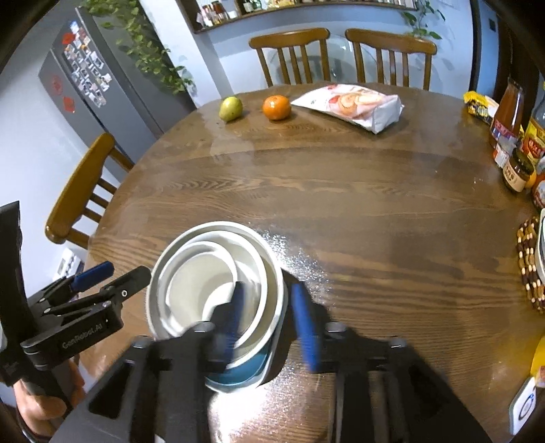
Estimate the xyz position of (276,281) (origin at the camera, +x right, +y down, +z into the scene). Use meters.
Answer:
(0.005, 0.038, 0.165)

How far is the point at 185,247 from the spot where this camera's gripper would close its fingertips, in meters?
0.10

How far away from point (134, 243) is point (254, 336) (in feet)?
1.05

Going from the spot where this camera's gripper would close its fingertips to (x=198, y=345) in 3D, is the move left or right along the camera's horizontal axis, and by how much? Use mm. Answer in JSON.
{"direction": "left", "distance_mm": 29}

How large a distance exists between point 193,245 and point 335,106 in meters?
0.36

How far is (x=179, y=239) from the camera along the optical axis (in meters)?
0.20

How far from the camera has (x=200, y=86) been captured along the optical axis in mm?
1132

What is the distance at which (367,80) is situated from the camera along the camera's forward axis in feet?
3.17

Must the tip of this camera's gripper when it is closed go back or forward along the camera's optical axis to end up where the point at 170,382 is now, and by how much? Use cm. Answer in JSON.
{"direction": "back", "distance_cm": 7.9}

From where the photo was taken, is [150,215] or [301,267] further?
[150,215]

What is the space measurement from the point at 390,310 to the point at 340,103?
1.169 ft

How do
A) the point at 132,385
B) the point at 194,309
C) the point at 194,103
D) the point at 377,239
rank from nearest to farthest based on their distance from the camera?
the point at 132,385 → the point at 194,309 → the point at 377,239 → the point at 194,103

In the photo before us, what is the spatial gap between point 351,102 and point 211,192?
30.2cm

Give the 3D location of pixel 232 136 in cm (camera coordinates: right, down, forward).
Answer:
(-8.5, -21.7, 42.8)

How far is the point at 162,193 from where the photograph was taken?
15.42 inches

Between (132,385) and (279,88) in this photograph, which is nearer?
(132,385)

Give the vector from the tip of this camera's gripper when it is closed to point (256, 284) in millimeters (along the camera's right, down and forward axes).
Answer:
(-13, 4, 36)

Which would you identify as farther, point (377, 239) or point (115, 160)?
point (115, 160)

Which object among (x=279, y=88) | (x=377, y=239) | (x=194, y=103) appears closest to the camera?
(x=377, y=239)

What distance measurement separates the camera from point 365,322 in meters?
0.19

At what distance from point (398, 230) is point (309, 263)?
0.12m

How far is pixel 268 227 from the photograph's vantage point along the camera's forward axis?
0.28m

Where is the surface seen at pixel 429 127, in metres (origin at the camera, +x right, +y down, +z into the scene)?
(0.331, -0.220, 0.303)

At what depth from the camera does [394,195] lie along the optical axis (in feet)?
0.82

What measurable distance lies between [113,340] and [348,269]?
0.38 metres

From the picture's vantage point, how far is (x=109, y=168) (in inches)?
53.63

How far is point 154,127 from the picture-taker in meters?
1.05
